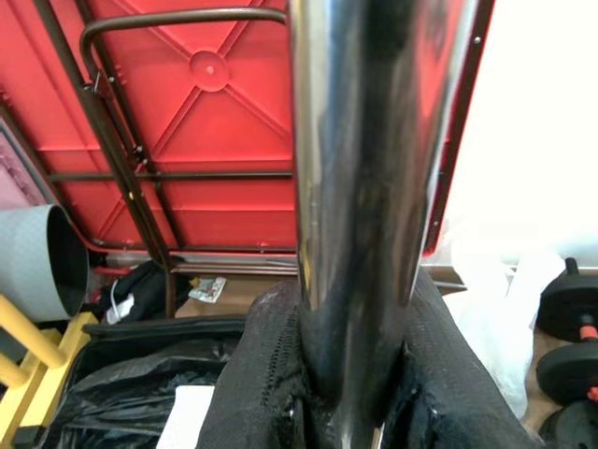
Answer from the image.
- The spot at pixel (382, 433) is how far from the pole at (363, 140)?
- 5.4 cm
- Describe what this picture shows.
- A shiny metal cylinder stands close to the camera in front of a folded red table with a dark metal frame, with black and white plastic bags, a rolled grey mat, yellow bars and black dumbbell-like weights around it.
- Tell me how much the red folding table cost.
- I can't tell the table's price from the photo.
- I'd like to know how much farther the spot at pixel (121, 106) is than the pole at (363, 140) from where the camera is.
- 61.2 cm
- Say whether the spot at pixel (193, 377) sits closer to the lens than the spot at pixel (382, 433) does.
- No
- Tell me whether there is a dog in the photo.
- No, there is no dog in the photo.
